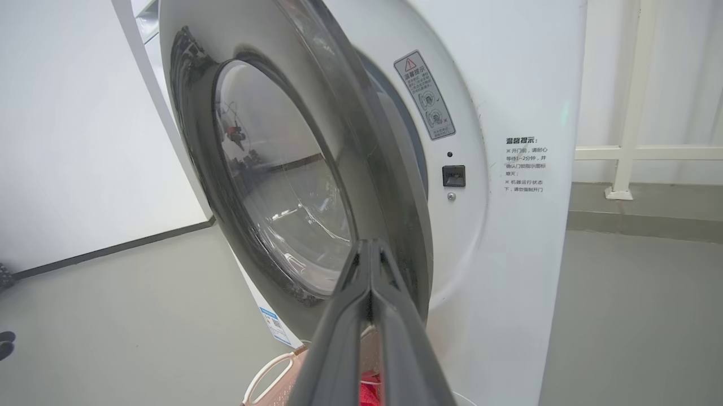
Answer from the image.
Operator: Which direction, left or right from the camera's perspective, does the white railing located at [626, 153] travel if someone pushes it directly toward the grey warning sticker located at [413, 69]?
A: right
B: left
Robot: B
Operator: Along the camera's left-right direction, which way would the grey warning sticker located at [413, 69] have to move to get farther from the white railing located at [626, 153]: right or left?
A: left
B: right
Robot: A
Operator: Considering only the grey warning sticker located at [413, 69] and the white railing located at [626, 153], is the white railing located at [626, 153] in the background or the foreground?
A: the foreground
B: the background
Robot: B
